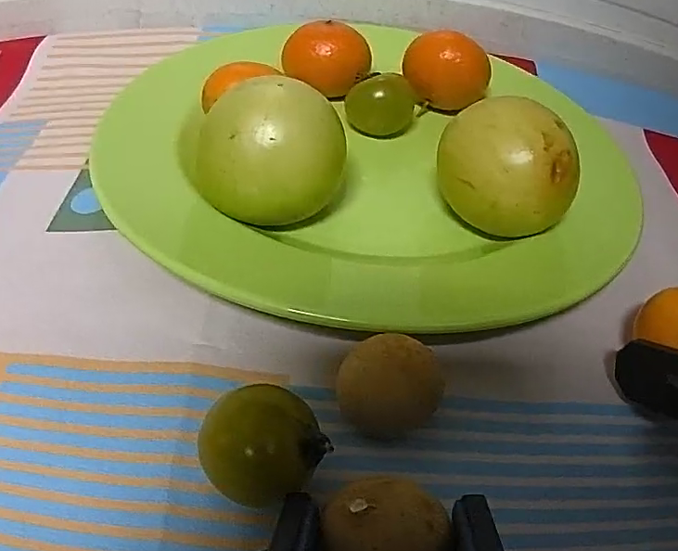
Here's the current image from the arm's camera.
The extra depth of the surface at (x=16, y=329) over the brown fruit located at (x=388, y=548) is 6 cm.
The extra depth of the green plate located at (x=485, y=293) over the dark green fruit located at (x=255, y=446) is 5 cm.
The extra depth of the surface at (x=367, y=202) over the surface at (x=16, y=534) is 9 cm.
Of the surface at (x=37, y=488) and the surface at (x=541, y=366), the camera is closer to the surface at (x=37, y=488).
